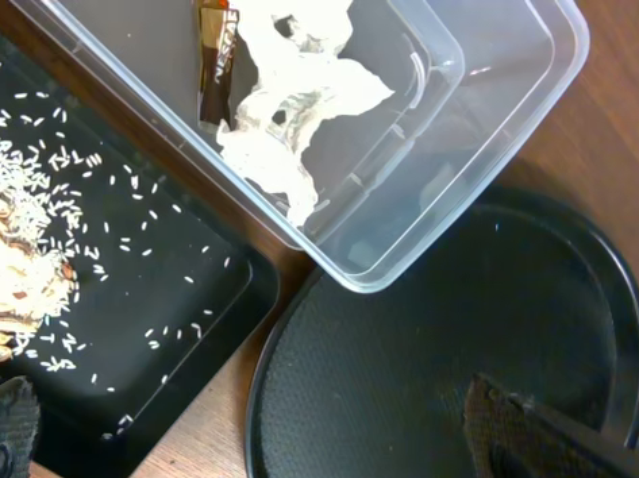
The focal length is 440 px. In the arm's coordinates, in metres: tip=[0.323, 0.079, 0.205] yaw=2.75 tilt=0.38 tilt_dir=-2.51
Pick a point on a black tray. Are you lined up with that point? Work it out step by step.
Black tray: at (147, 299)
Going straight down, the gripper lands at: (191, 252)
Error right in the image ≈ -0.031 m
Error up in the image ≈ -0.032 m
Image right, in the arm's axes = (cos(yaw), sin(yaw)) = (cos(2.75), sin(2.75)) = (-0.924, 0.382)
Image up, in the arm's axes = (-sin(yaw), cos(yaw)) = (-0.382, -0.924)
Move = error right * image right + error up * image up = -0.031 * (-0.924, 0.382) + (-0.032) * (-0.382, -0.924) = (0.041, 0.018) m
Target = tip + move = (0.323, 0.079) + (0.041, 0.018) = (0.364, 0.097) m
Distance to move = sqrt(0.041^2 + 0.018^2) = 0.045 m
Lined up (within 0.02 m)? 0.045 >= 0.02, so no
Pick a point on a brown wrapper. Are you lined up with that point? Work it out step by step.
Brown wrapper: at (214, 95)
Going straight down, the gripper lands at: (191, 252)
Error right in the image ≈ 0.011 m
Error up in the image ≈ 0.099 m
Image right, in the arm's axes = (cos(yaw), sin(yaw)) = (cos(2.75), sin(2.75)) = (-0.924, 0.382)
Image up, in the arm's axes = (-sin(yaw), cos(yaw)) = (-0.382, -0.924)
Move = error right * image right + error up * image up = 0.011 * (-0.924, 0.382) + 0.099 * (-0.382, -0.924) = (-0.048, -0.087) m
Target = tip + move = (0.323, 0.079) + (-0.048, -0.087) = (0.275, -0.008) m
Distance to move = sqrt((-0.048)^2 + (-0.087)^2) = 0.099 m
Lined up (within 0.02 m)? 0.099 >= 0.02, so no
